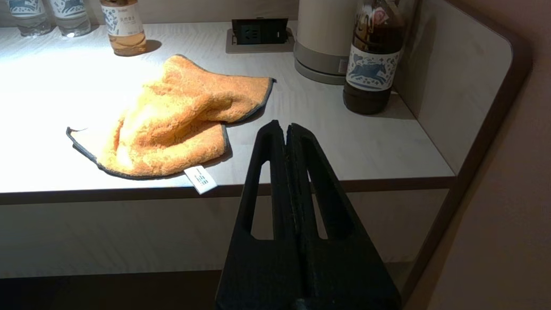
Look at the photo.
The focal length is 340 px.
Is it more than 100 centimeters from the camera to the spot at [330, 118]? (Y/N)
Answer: N.
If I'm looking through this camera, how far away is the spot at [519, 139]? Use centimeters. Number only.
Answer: 34.1
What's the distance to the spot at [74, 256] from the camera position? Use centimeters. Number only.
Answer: 43.1
